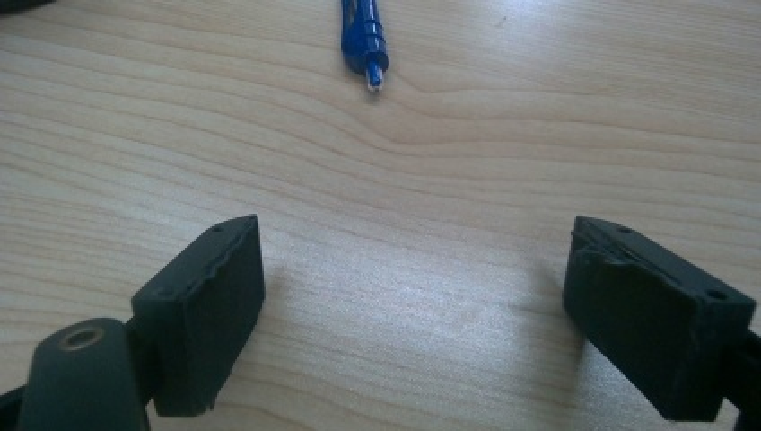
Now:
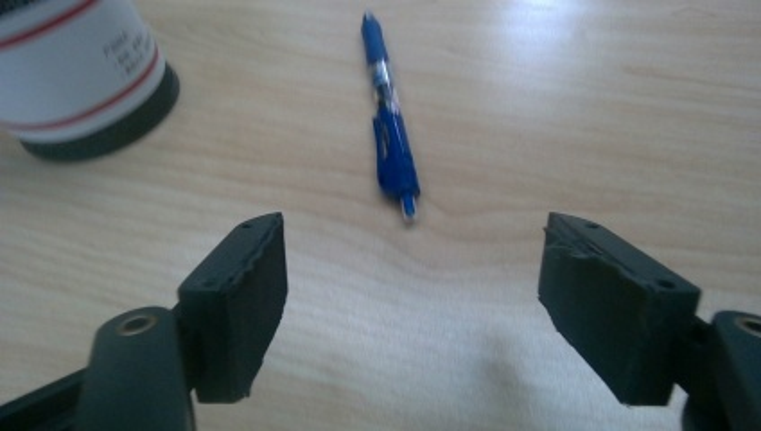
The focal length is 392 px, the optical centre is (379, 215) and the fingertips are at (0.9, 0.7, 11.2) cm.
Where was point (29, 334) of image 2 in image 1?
out of view
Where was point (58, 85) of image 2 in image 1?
out of view
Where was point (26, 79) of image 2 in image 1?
out of view
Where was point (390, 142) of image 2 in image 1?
[357, 8]
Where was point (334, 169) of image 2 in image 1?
[293, 42]
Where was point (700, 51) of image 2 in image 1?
out of view
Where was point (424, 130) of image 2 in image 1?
[398, 6]
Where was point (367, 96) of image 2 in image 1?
out of view
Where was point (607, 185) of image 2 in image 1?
[597, 71]
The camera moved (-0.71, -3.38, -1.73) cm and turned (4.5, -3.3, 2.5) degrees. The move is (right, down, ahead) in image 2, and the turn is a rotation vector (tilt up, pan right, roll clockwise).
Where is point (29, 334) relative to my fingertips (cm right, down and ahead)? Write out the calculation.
In image 1: out of view, so can't triangulate
Estimated depth ≈ 14.2 cm
Right of the camera ≈ -12.8 cm
Down from the camera ≈ 4.4 cm
From the fingertips = (right, down, depth) − fingertips = (-12.8, 4.4, 14.2) − (0.9, 0.7, 11.2) = (-13.7, 3.7, 3.0) cm
Between the fingers? no
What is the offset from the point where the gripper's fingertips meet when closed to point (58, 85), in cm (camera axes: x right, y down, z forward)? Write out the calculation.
In image 1: out of view, so can't triangulate
Estimated depth ≈ 16.2 cm
Right of the camera ≈ -13.5 cm
Down from the camera ≈ -5.4 cm
From the fingertips = (right, down, depth) − fingertips = (-13.5, -5.4, 16.2) − (0.9, 0.7, 11.2) = (-14.4, -6.1, 5.0) cm
Between the fingers? no
